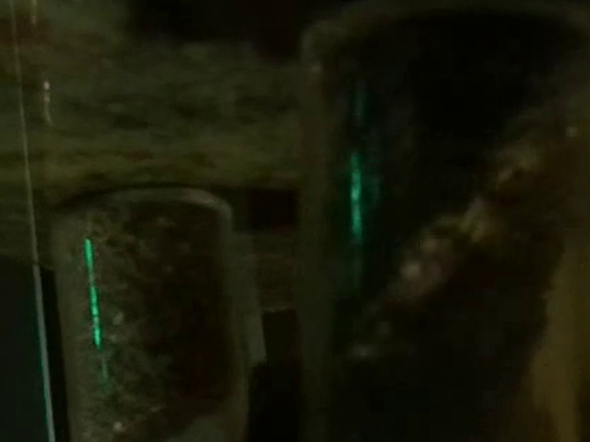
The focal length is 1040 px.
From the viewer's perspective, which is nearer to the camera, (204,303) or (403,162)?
(403,162)

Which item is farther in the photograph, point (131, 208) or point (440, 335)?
point (131, 208)

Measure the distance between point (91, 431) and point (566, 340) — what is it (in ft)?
0.409

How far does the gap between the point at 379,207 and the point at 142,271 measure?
103 mm

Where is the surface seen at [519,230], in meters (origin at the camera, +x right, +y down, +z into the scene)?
(0.029, 0.001, 0.136)

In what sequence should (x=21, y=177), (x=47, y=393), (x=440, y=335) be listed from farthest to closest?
(x=47, y=393) > (x=21, y=177) > (x=440, y=335)

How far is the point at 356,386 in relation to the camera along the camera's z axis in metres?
0.135

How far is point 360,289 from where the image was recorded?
137mm

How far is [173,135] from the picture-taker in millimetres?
199

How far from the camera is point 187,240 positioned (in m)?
0.234

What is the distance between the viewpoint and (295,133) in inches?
8.21

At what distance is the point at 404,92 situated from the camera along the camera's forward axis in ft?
0.455

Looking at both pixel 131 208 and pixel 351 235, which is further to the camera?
pixel 131 208

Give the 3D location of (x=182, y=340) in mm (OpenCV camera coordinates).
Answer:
(-25, 27, 228)

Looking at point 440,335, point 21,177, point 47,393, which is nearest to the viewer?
point 440,335

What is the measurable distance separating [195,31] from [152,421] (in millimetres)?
101

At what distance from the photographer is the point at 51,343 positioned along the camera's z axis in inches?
21.92

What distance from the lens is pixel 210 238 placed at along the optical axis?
0.785 ft

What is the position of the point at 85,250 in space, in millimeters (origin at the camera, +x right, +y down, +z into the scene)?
(-47, 7, 232)

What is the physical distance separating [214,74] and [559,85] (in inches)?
2.23

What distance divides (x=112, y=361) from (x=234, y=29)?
9.9 centimetres

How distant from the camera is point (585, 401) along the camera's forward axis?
136 mm
